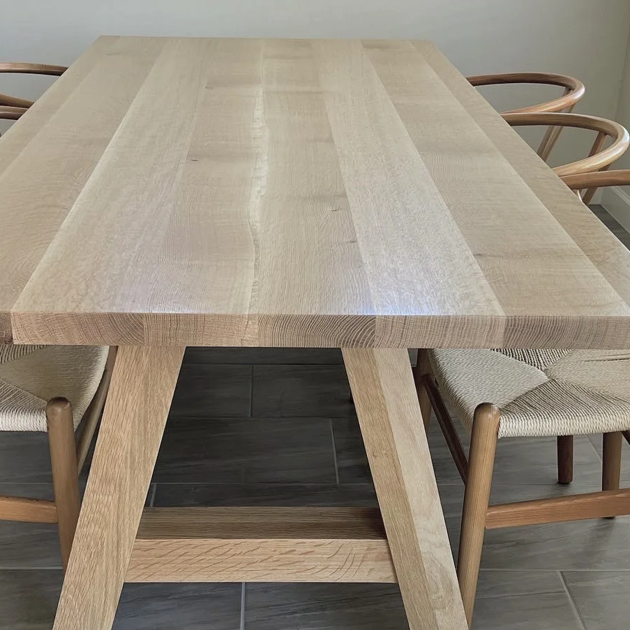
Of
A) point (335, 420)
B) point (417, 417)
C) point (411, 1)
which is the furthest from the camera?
point (411, 1)

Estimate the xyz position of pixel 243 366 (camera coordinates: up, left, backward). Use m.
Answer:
(-0.14, 0.20, -2.60)

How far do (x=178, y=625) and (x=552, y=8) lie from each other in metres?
2.89

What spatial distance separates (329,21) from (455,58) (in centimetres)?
51

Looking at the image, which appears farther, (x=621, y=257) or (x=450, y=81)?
(x=450, y=81)

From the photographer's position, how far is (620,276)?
1270 millimetres

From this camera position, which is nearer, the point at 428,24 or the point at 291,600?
the point at 291,600

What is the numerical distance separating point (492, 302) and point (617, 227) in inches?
107

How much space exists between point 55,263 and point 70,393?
36cm

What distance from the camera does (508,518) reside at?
4.89ft

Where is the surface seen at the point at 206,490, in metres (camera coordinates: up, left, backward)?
(-0.37, 0.23, -2.03)

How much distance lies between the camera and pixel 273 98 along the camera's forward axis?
87.8 inches

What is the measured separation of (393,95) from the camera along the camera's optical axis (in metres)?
2.29

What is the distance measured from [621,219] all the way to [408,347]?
2.83 meters

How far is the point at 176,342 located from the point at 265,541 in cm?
42

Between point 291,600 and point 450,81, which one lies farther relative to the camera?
point 450,81

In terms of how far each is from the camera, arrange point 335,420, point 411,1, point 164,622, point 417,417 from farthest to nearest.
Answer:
point 411,1 > point 335,420 > point 164,622 > point 417,417

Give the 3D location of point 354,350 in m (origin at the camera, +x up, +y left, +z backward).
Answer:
(-0.05, -0.06, -1.34)

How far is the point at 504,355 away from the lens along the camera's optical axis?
5.66 feet

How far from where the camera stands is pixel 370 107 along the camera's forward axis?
2.17 metres

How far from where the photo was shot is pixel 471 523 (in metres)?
1.48

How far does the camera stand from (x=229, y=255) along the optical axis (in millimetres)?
1294

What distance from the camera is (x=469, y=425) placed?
1.50 m
